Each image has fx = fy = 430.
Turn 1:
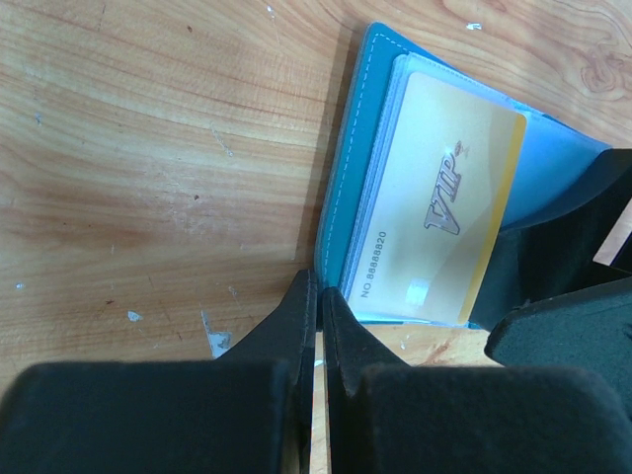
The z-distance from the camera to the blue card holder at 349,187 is 14.7 cm.
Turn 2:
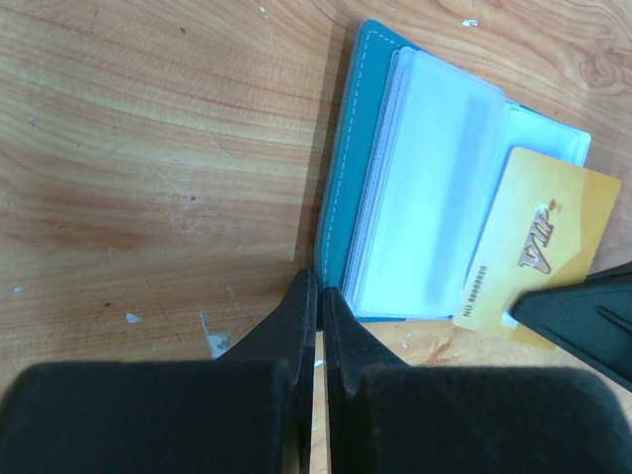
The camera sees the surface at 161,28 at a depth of 11.1 cm.
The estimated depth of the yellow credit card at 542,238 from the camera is 18.6 cm.
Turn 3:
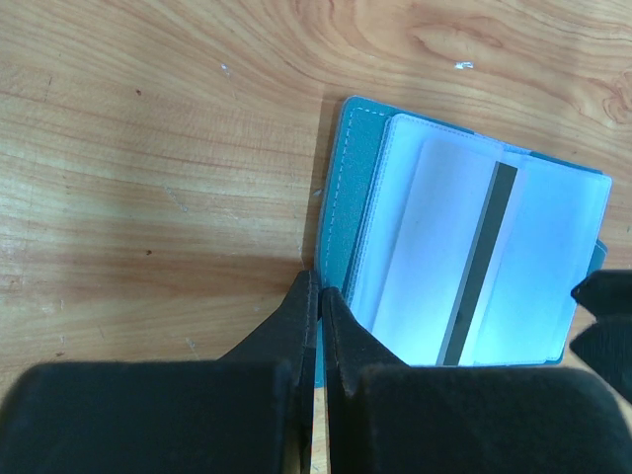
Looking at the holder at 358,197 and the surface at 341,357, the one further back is the holder at 358,197.
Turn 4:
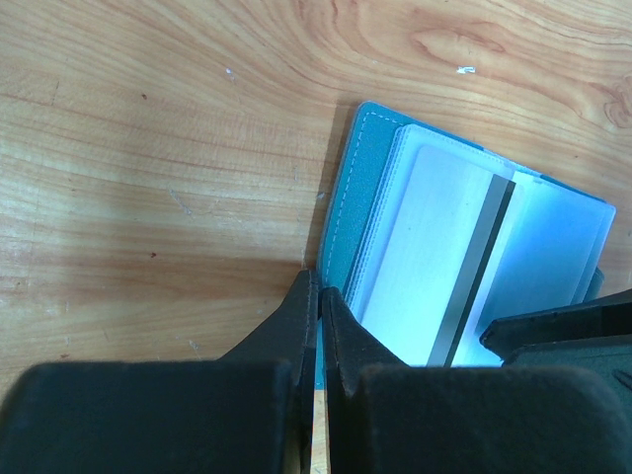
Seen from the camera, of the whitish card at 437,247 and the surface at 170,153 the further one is the whitish card at 437,247.
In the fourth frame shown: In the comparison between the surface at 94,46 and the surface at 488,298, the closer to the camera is the surface at 94,46.
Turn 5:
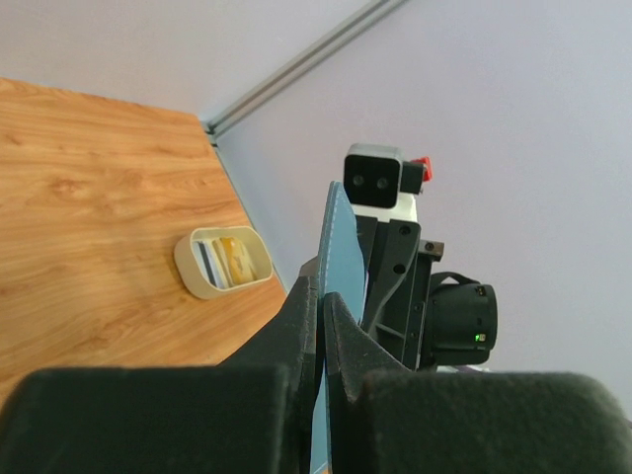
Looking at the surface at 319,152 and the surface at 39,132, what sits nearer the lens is the surface at 39,132.
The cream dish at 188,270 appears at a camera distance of 61.3 cm.
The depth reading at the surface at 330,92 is 84.9 cm.
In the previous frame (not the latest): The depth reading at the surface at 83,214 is 11.7 cm.
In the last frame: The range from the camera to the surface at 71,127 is 58.0 cm.
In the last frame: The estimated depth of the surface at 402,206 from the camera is 32.4 cm.
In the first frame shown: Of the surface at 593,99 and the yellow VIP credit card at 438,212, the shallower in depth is the yellow VIP credit card at 438,212.
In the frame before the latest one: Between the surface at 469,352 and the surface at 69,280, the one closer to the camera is the surface at 69,280.
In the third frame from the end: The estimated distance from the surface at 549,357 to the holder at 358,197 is 13.9 cm.
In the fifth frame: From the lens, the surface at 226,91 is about 84.2 cm away.
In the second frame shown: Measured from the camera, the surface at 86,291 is 11.3 cm away.
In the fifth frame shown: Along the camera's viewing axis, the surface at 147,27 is 56.5 cm out.
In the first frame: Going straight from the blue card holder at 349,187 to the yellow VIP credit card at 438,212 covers 3.9 cm.
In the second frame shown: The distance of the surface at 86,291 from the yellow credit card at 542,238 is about 17.8 cm.
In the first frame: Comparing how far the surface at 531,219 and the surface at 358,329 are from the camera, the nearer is the surface at 358,329.
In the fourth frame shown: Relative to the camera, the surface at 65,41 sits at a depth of 10.9 cm.
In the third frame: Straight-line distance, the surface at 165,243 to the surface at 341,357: 7.0 cm.
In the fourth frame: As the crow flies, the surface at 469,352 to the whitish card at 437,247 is 5.3 cm.
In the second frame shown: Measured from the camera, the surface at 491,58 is 18.7 cm away.
